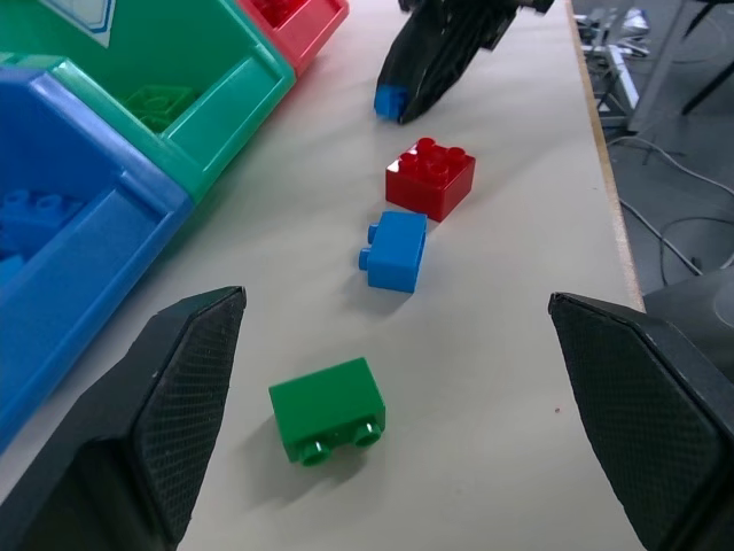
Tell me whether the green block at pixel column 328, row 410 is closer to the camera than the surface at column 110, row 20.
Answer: yes
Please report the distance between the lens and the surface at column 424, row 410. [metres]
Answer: approx. 0.148 m
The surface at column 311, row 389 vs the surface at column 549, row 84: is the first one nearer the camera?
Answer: yes
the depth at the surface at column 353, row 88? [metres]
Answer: approx. 0.310 m
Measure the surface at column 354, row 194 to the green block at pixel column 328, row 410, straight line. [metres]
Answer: approx. 0.127 m
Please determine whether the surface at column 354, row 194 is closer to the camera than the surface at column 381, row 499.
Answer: no
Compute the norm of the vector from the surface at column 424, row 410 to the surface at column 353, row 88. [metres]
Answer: approx. 0.239 m
